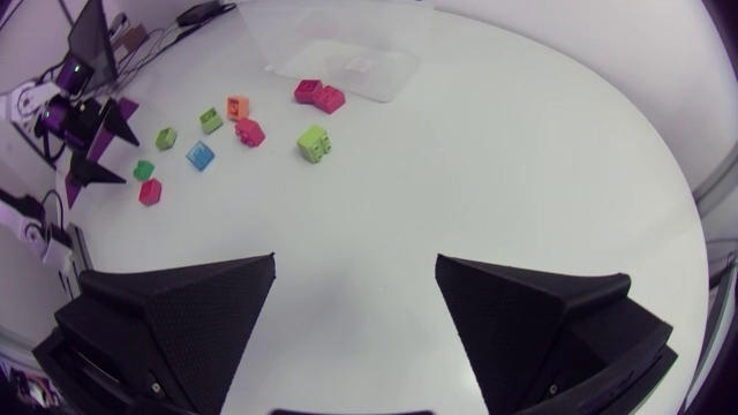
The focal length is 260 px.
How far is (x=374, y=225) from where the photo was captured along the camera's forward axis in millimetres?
261

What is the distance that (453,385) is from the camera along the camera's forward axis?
0.574 feet

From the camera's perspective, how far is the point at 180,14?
89.1 cm

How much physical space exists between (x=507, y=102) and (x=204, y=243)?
0.453m

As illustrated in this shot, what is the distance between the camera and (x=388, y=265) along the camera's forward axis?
0.784 feet

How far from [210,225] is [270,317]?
0.138 meters

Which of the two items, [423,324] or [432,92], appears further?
[432,92]

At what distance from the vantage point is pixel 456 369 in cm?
18.2

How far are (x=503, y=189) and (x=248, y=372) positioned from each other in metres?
0.330

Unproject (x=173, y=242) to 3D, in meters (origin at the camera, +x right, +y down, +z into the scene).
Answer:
(-0.241, 0.063, 0.277)

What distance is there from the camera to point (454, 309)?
0.282 feet

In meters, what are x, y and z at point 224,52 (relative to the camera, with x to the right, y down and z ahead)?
(-0.332, -0.351, 0.518)

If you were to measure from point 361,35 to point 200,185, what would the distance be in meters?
0.282

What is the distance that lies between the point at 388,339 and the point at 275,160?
9.52 inches

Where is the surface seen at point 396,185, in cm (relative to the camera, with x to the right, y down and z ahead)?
(4.0, -1.0, 28.0)

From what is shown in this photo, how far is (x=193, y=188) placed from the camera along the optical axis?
31.5 cm

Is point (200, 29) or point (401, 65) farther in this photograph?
point (200, 29)

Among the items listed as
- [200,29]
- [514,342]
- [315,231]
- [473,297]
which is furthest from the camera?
[200,29]

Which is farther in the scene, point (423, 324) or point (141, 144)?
point (141, 144)

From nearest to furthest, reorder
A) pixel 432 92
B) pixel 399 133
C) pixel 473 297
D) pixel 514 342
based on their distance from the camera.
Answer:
pixel 514 342, pixel 473 297, pixel 399 133, pixel 432 92

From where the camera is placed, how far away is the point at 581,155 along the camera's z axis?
0.884 ft

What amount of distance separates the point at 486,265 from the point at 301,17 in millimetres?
307

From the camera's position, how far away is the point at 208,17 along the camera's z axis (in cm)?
74.1
